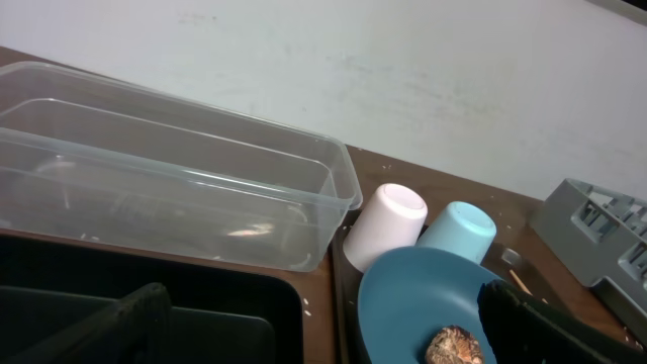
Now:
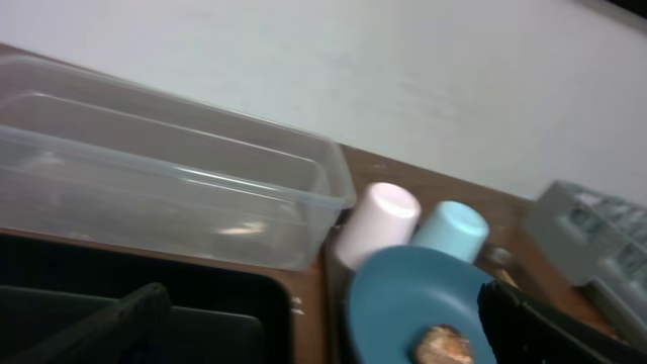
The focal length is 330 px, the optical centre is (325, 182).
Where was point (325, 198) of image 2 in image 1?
[332, 199]
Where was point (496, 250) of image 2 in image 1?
[505, 250]
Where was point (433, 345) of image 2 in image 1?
[442, 346]
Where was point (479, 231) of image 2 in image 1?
[487, 231]
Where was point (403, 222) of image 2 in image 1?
[412, 223]
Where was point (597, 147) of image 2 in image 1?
[607, 145]
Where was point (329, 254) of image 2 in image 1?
[336, 255]
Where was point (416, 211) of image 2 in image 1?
[423, 212]
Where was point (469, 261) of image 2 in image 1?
[477, 261]
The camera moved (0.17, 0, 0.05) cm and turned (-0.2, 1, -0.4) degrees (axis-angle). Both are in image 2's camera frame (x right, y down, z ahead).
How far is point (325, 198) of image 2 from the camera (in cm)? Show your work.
Match in image 1: (332, 199)
Lens distortion: small
Without the rotation = (332, 199) rotated by (0.2, -1, 0.4) degrees = (326, 198)
Parallax in x = 326 - 325 = 1 px, too small to triangulate
Depth by eye ~ 27.1 cm
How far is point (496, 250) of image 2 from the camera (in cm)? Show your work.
Match in image 1: (505, 250)
Lens distortion: small
Without the rotation = (505, 250) rotated by (0.2, -1, 0.4) degrees = (497, 249)
Parallax in x = 497 - 496 = 1 px, too small to triangulate
Depth by eye ~ 47.2 cm
